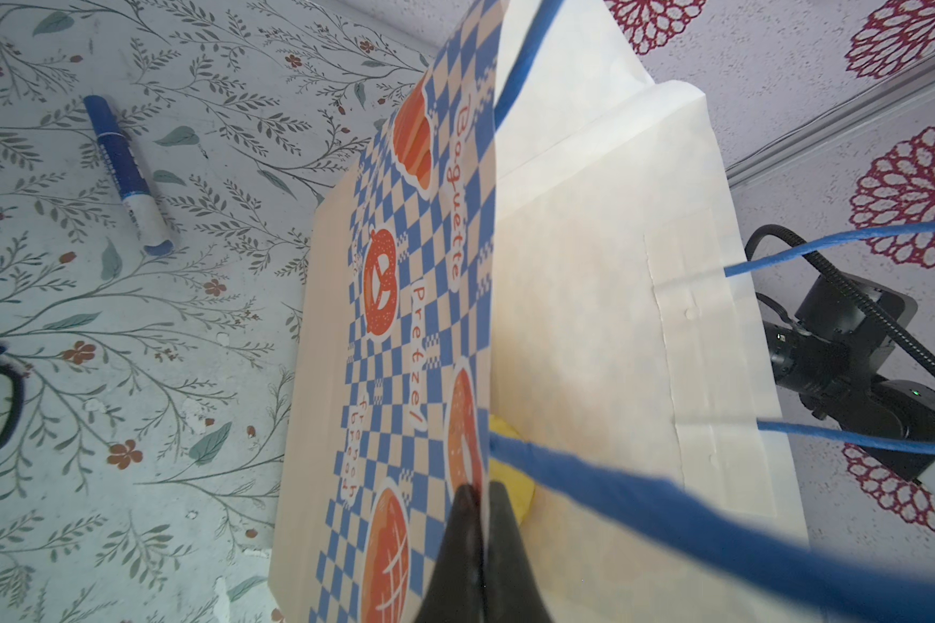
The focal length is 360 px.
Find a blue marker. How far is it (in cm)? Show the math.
Location: (127, 174)
Edge pixels: (91, 95), (163, 255)
Size in the image = sqrt((163 - 91)**2 + (255 - 95)**2) = 175 px
Actual size ~ 13.7 cm
Distance = focal length * actual size / size in the image = 360 * 13.7 / 175 = 28.2 cm
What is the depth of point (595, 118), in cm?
21.8
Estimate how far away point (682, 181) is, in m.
0.224
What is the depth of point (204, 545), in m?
0.265
